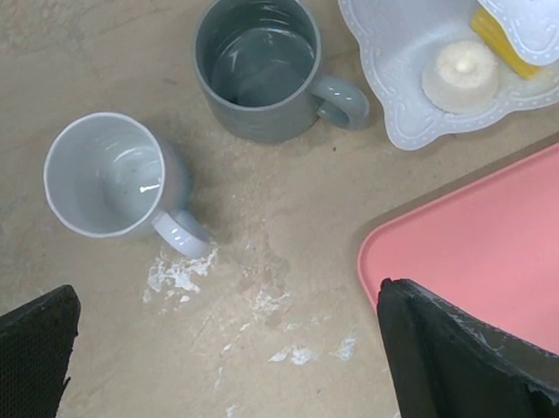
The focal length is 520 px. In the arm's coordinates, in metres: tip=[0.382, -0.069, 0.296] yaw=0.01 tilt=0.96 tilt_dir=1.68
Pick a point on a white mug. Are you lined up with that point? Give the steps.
White mug: at (118, 185)
Going straight down, the gripper lands at: (297, 277)
Offset right in the picture ≈ -0.150 m
Offset up in the picture ≈ 0.076 m
Picture right, in the arm's axes = (cos(yaw), sin(yaw)) = (cos(0.01), sin(0.01)) = (1.000, 0.010)
Picture up, in the arm's axes = (-sin(yaw), cos(yaw)) = (-0.010, 1.000)
Move = offset right * picture right + offset up * picture up = -0.150 * (1.000, 0.010) + 0.076 * (-0.010, 1.000) = (-0.151, 0.074) m
Target = tip + move = (0.382, -0.069) + (-0.151, 0.074) = (0.231, 0.005) m
Length of the move = sqrt((-0.151)^2 + 0.074^2) = 0.168 m
Lined up (within 0.02 m)? 0.168 >= 0.02, so no
